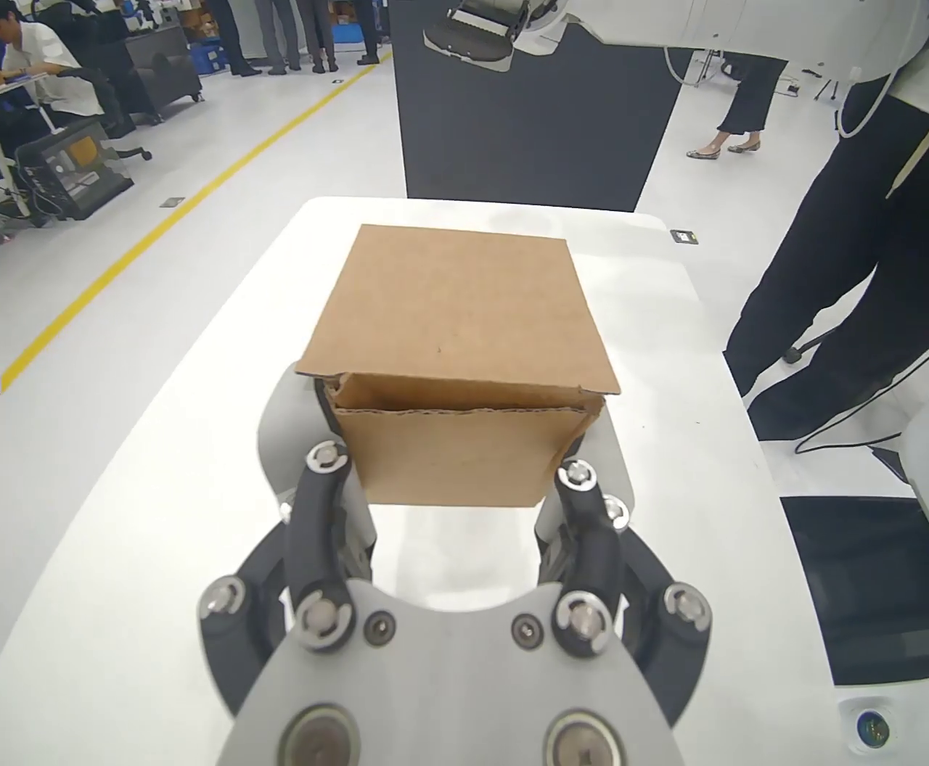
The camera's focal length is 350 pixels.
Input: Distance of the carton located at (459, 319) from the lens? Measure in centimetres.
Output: 10.1
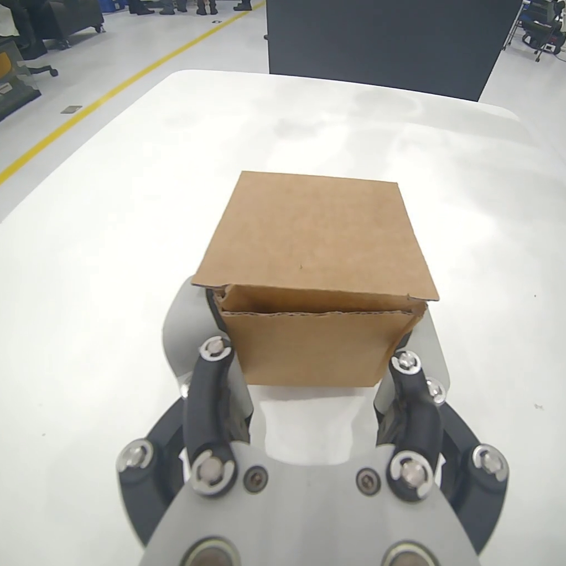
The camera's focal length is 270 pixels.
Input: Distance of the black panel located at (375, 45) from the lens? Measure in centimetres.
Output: 78.8
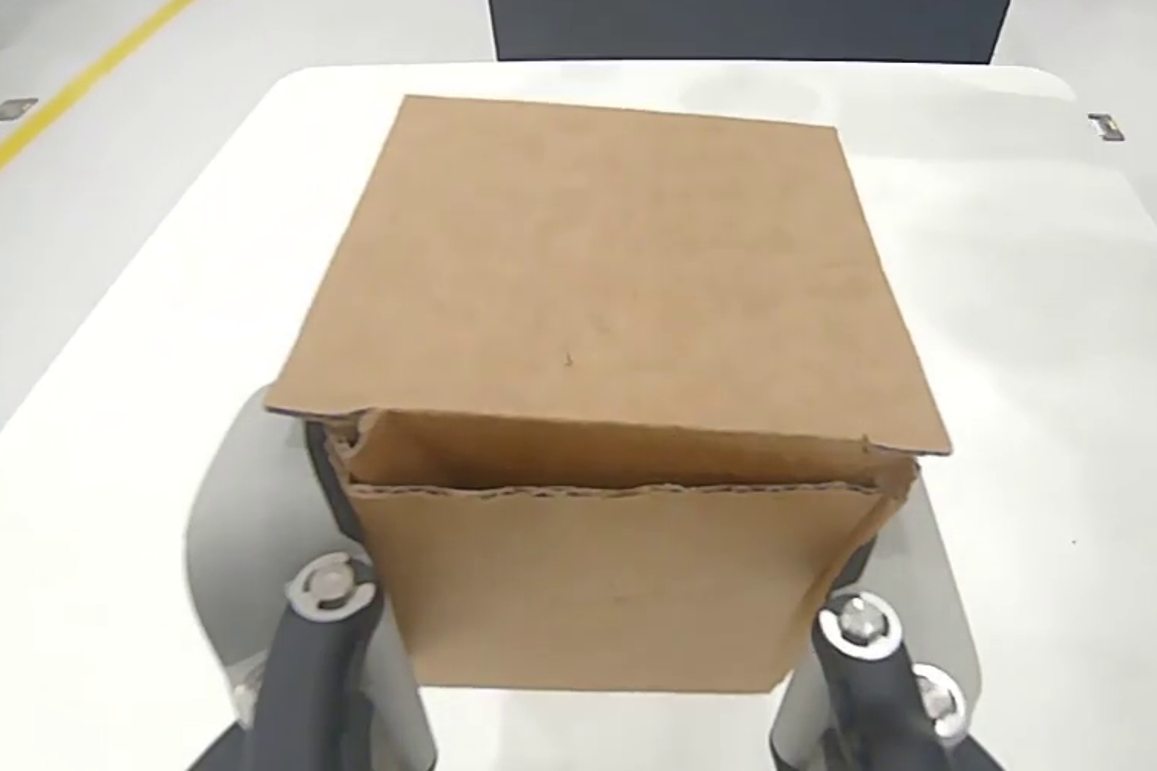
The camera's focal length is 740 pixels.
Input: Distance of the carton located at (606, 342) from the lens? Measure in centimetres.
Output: 9.4
